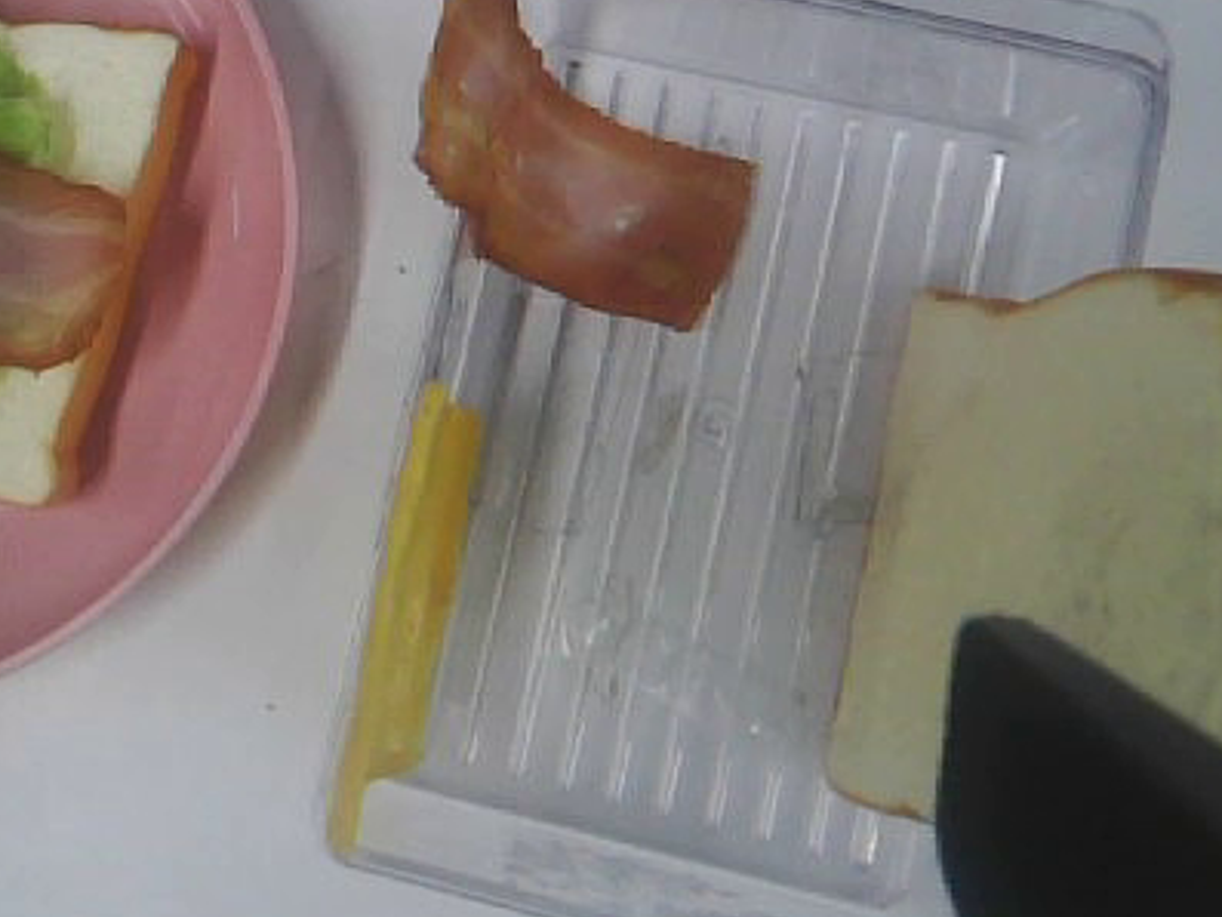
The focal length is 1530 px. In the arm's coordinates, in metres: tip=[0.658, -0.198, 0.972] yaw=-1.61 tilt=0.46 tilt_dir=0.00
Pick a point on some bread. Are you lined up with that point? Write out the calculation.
Bread: at (1146, 460)
Going straight down, the gripper lands at: (414, 597)
Gap right in the image ≈ 0.115 m
Gap up in the image ≈ 0.025 m
Image right, in the arm's axes = (cos(yaw), sin(yaw)) = (cos(-1.61), sin(-1.61)) = (-0.039, -0.999)
Image up, in the arm's axes = (-sin(yaw), cos(yaw)) = (0.999, -0.039)
Move = gap right · image right + gap up · image up = 0.115 · (-0.039, -0.999) + 0.025 · (0.999, -0.039) = (0.020, -0.116) m
Target = tip + move = (0.658, -0.198) + (0.020, -0.116) = (0.678, -0.314) m
Distance to move = √(0.020² + (-0.116)²) = 0.118 m
Lined up (within 0.02 m)? 0.118 ≥ 0.02, so no
